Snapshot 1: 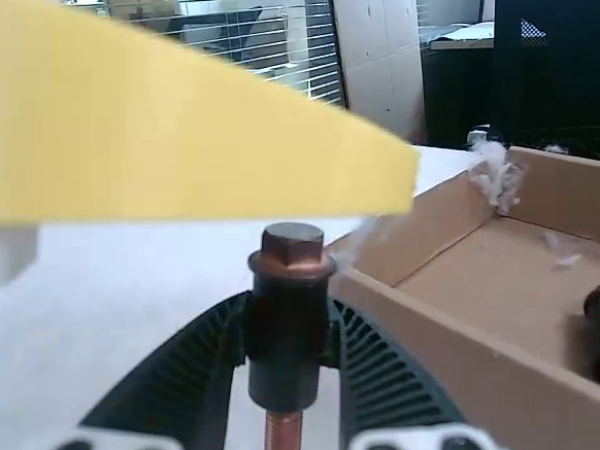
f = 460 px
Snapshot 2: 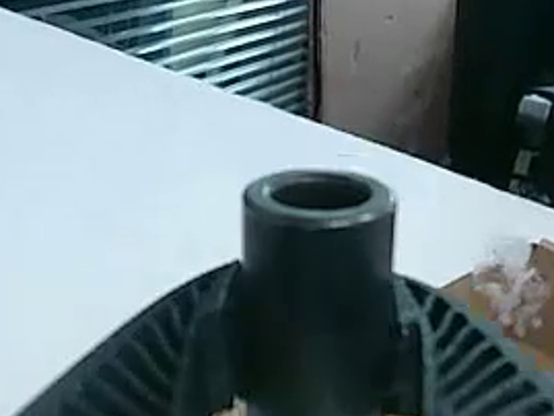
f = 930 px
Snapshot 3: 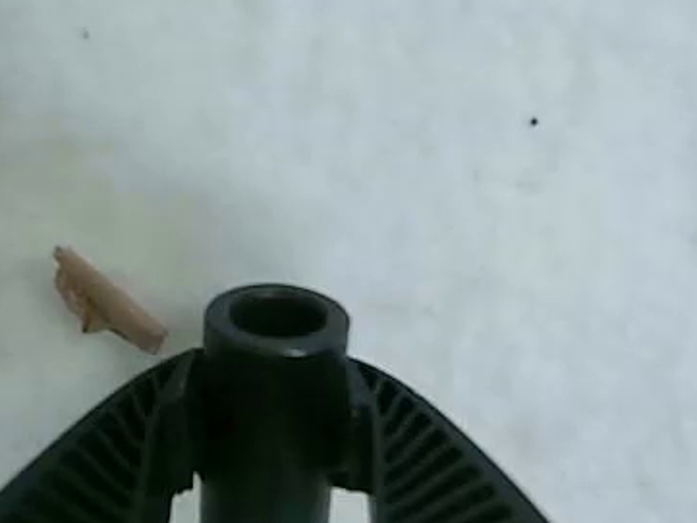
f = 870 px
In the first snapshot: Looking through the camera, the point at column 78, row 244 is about 308 millimeters away.
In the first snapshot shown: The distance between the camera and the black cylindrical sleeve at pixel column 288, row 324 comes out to 107 millimeters.
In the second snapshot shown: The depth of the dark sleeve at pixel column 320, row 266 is 111 millimeters.
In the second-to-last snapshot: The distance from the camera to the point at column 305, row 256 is 111 millimeters.
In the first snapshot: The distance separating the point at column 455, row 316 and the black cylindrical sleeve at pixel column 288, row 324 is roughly 103 millimeters.
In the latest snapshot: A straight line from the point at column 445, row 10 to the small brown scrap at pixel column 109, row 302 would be 69 millimeters long.
